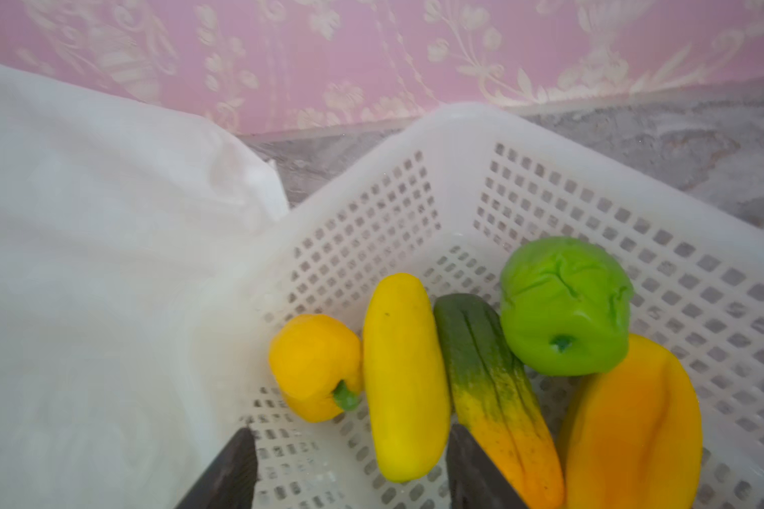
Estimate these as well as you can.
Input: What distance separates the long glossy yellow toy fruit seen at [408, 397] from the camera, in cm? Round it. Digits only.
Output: 21
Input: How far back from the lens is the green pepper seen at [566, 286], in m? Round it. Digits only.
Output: 0.19
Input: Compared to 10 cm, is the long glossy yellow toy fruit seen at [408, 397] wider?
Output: No
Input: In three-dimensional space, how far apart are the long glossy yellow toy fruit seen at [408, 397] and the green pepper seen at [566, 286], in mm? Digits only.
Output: 109
